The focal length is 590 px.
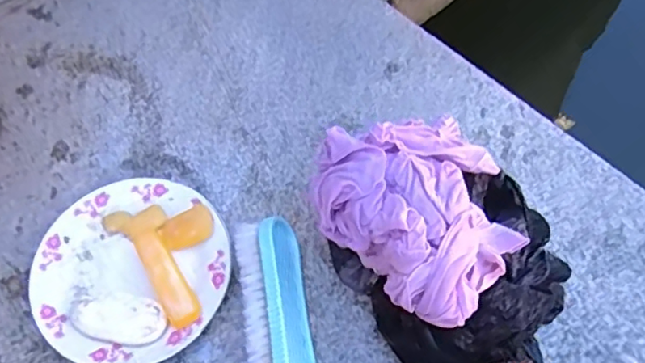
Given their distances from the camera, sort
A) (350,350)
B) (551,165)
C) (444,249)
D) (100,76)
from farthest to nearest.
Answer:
(100,76)
(551,165)
(350,350)
(444,249)

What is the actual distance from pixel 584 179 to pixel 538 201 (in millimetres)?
51

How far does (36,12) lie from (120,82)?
0.152 meters

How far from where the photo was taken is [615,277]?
0.521 m

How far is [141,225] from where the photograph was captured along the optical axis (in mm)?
552

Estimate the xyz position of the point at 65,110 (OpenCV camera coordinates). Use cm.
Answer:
(-27.1, -7.5, 63.4)

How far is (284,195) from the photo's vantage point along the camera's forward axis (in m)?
0.576

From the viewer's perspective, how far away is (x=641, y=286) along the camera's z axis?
51.7 centimetres

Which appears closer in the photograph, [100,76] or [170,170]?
[170,170]

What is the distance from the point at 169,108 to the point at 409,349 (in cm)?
34.9

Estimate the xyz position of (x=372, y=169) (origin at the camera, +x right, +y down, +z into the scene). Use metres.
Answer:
(0.037, -0.009, 0.444)

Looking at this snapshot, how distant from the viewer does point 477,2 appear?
3.887 ft

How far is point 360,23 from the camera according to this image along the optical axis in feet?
2.198

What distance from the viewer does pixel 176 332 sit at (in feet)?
1.635

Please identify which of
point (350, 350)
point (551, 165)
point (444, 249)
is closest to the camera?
point (444, 249)

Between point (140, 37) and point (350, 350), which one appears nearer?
point (350, 350)

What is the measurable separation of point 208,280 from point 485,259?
24.3 centimetres

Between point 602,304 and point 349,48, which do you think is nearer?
point 602,304

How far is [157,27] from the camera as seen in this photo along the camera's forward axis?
0.683 m

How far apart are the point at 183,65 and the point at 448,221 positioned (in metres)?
0.373

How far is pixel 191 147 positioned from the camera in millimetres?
602

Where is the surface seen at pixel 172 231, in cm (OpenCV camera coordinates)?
(-13.7, 4.6, 54.4)

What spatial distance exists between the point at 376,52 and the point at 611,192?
278 millimetres
